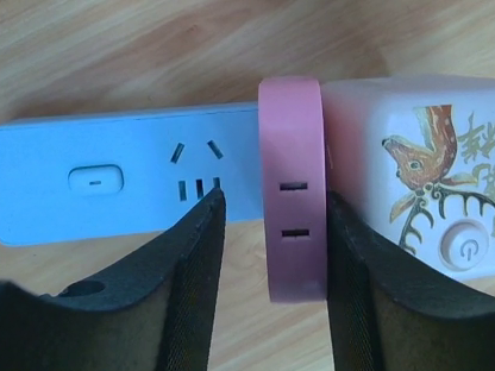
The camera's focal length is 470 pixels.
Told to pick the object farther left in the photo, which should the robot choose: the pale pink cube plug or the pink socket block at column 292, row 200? the pink socket block
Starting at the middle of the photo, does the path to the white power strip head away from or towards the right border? away from
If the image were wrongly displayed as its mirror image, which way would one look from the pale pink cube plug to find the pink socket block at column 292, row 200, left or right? right
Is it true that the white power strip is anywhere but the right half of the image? yes
